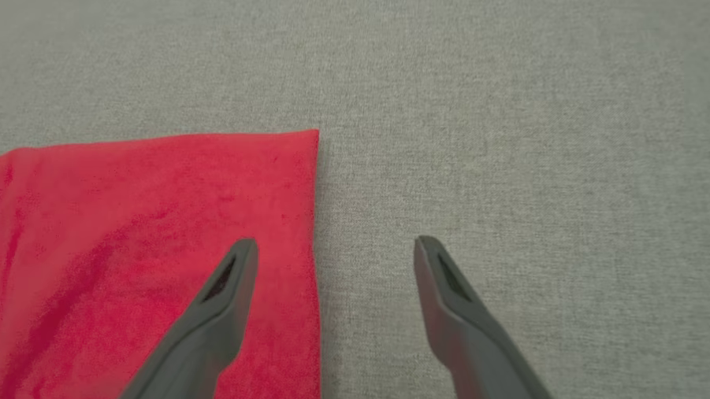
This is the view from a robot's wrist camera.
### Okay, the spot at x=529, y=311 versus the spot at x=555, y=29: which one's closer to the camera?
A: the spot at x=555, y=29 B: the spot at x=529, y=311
B

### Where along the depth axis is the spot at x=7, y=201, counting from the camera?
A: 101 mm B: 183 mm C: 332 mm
B

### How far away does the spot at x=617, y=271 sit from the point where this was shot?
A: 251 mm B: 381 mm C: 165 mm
C

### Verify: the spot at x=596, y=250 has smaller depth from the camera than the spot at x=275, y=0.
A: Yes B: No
A

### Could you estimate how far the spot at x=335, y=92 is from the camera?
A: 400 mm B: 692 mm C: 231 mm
C

